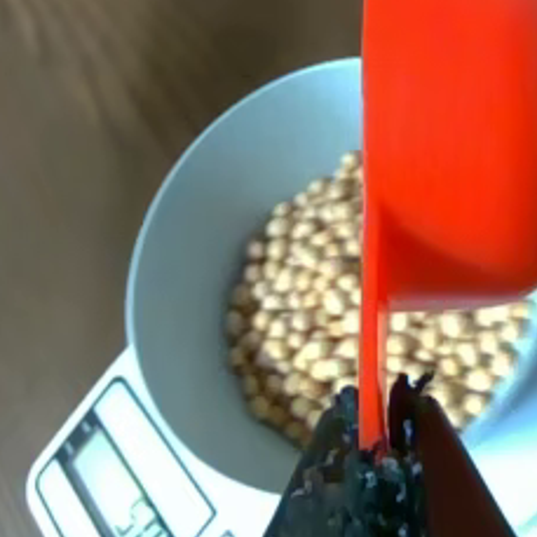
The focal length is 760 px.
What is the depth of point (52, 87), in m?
0.400
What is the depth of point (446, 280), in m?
0.099
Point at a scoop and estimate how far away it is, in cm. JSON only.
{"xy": [474, 87], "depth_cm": 9.4}
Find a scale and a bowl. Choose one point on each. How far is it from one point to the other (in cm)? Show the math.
Scale: at (151, 524), depth ≈ 25.7 cm
Bowl: at (277, 141), depth ≈ 24.0 cm
Offset in the image plane ≈ 13.6 cm
Depth offset = 25.7 - 24.0 = 1.7 cm
Distance = √(offset in the image plane² + depth offset²) = √(13.6² + 1.7²) = 13.7 cm
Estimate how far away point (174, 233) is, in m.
0.230
